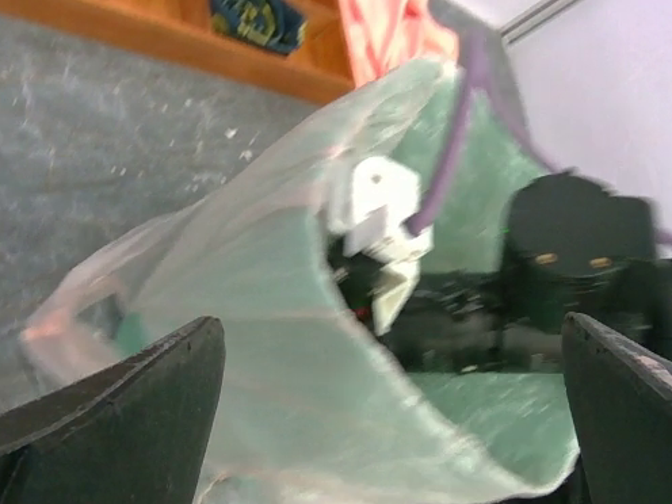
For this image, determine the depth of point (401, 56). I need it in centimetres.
Estimated at 74.7 cm.
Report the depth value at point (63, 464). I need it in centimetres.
8.1 cm, roughly.
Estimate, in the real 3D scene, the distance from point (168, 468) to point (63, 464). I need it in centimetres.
That's roughly 3.7 cm.
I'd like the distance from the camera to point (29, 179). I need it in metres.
That's 0.433 m.
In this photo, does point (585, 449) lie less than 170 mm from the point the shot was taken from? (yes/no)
yes
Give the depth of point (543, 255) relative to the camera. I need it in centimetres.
23.0 cm or so.
